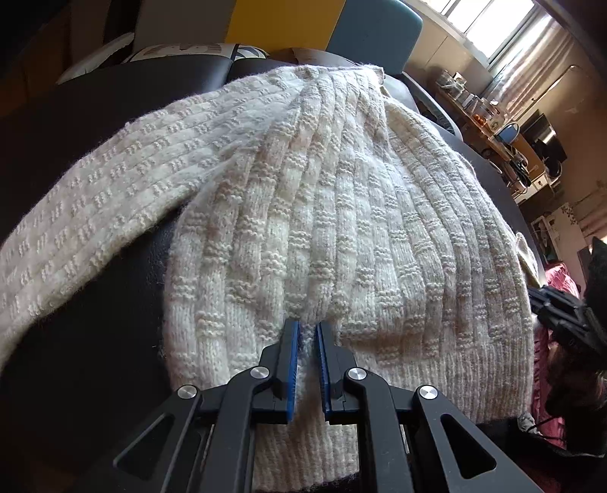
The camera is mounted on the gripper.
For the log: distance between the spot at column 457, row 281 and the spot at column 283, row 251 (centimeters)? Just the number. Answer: 12.9
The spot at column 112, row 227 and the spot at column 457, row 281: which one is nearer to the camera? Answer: spot at column 112, row 227
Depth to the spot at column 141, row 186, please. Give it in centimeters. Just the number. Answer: 11.3
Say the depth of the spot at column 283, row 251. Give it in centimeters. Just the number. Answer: 12.7
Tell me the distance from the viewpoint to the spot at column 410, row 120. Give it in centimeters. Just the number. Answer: 21.4
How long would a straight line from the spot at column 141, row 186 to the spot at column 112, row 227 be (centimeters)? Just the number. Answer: 3.3
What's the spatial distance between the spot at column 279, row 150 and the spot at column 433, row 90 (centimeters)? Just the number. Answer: 147.2
